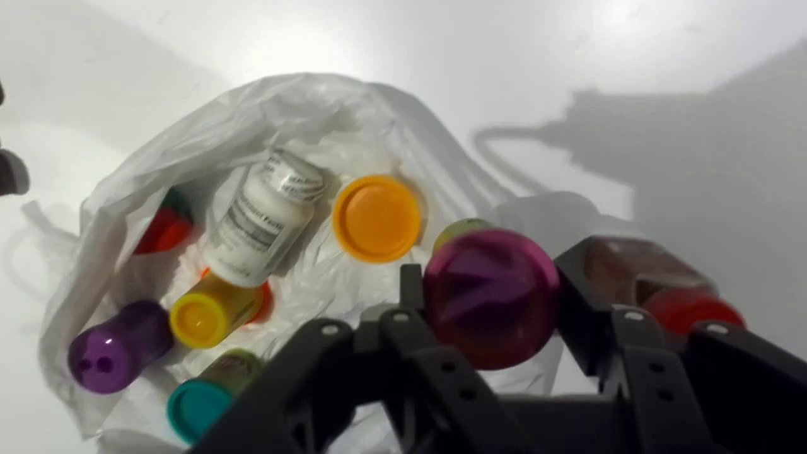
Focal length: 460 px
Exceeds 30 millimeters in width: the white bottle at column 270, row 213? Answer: Yes.
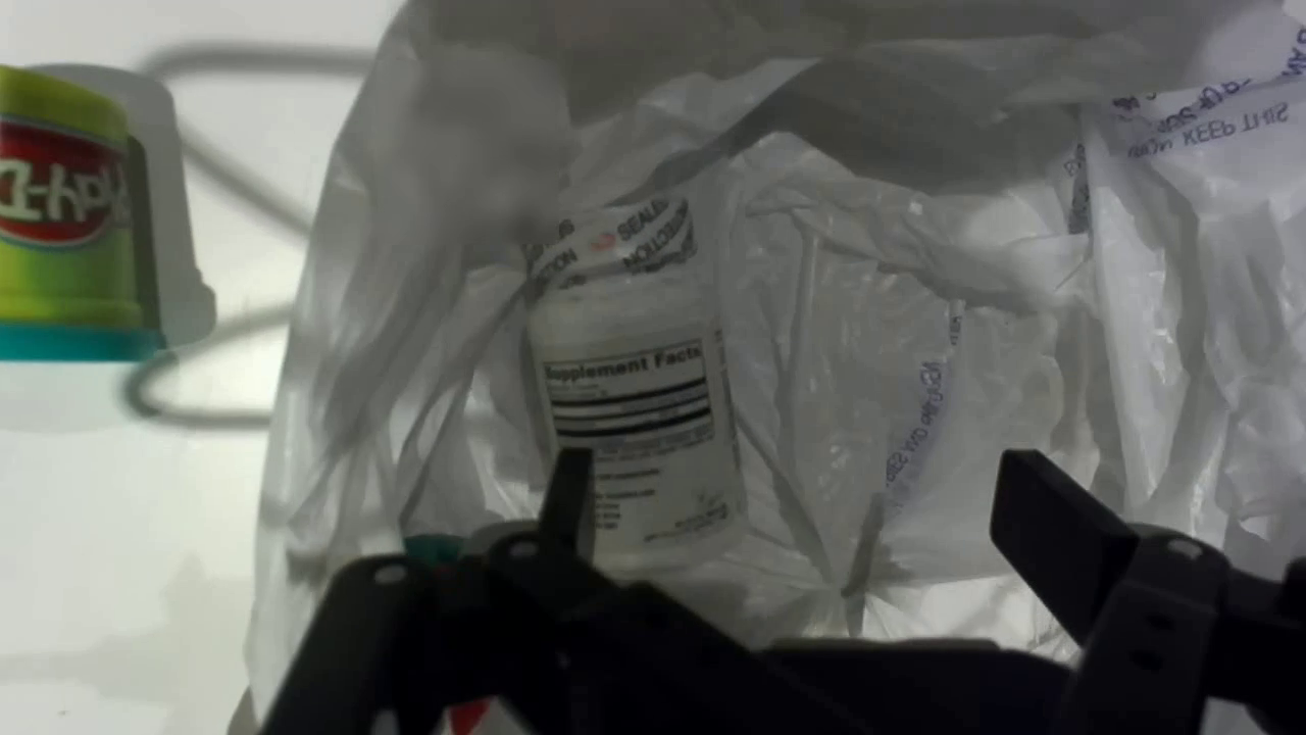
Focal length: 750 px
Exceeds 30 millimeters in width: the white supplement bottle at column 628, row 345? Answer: Yes.
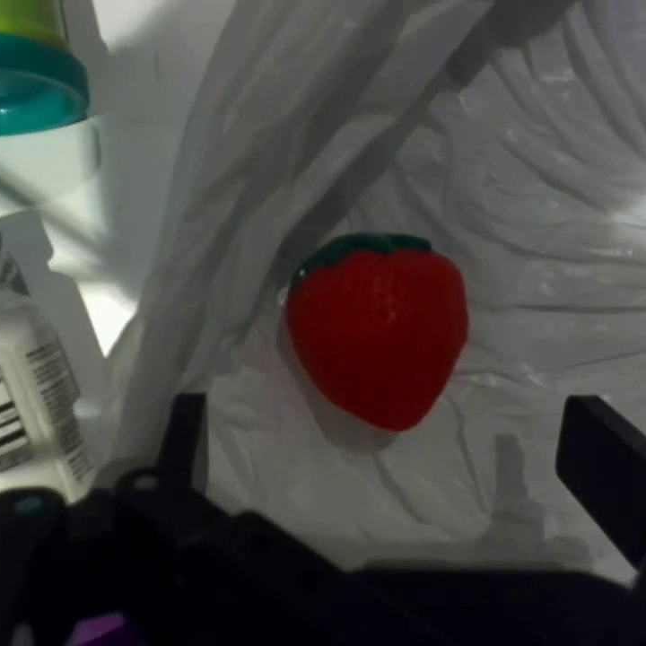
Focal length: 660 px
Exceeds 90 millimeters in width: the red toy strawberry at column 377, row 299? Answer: No.
